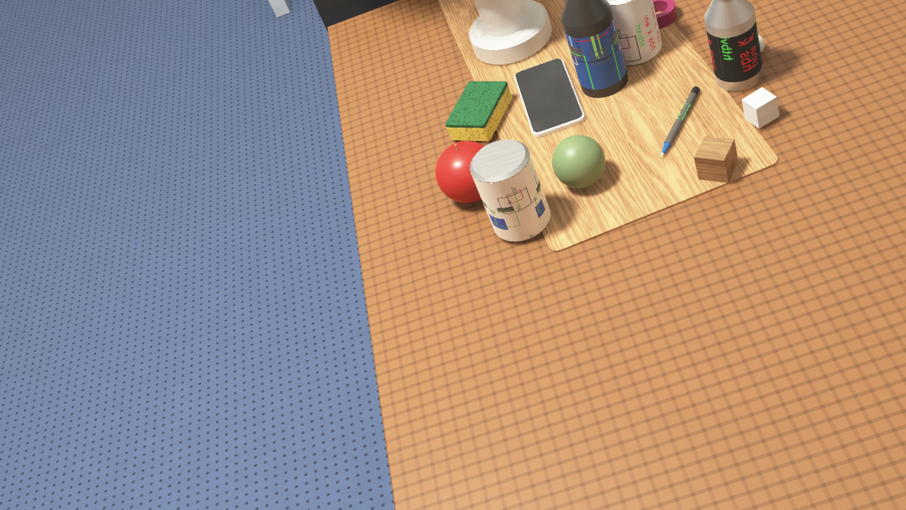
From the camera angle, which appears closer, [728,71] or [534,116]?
[728,71]

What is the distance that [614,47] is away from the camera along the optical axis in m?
1.465

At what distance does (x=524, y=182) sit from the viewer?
1304mm

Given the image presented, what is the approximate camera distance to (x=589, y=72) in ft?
4.867

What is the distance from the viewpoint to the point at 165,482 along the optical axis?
2458 mm

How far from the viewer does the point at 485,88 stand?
155.5 cm

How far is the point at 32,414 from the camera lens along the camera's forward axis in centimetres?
275.4

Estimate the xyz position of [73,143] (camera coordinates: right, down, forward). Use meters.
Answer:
(-1.238, -0.364, 3.605)

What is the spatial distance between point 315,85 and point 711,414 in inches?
97.52

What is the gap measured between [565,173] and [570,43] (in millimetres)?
210

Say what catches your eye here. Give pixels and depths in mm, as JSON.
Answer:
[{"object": "block", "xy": [760, 108], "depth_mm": 1351}, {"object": "pen", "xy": [680, 119], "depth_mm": 1414}]

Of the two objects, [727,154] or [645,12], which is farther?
[645,12]

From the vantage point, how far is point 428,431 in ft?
3.967

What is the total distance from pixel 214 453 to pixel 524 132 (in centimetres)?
130.4

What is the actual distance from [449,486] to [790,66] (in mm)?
717

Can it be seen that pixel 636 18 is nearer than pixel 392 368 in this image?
No

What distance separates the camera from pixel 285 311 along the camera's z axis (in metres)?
2.725

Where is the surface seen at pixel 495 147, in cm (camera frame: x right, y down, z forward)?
(5.1, -12.9, 132.9)
